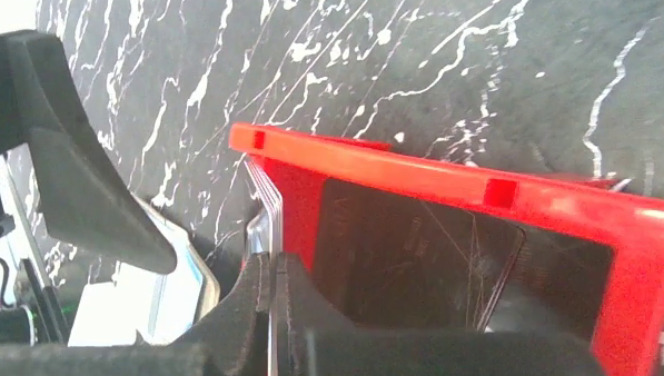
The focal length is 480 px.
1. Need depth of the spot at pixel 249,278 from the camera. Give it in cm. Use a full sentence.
The z-distance from the camera to the spot at pixel 249,278 is 11.3 cm.
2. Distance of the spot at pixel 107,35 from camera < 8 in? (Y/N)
N
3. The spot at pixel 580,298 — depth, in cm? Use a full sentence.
The depth of the spot at pixel 580,298 is 17.1 cm.
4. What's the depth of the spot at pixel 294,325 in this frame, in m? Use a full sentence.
The camera sees the spot at pixel 294,325 at a depth of 0.085 m.
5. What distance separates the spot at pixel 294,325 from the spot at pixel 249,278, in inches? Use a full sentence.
The 3D distance between the spot at pixel 294,325 and the spot at pixel 249,278 comes to 1.2 in.
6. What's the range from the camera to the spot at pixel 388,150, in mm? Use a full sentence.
The spot at pixel 388,150 sits 230 mm from the camera.
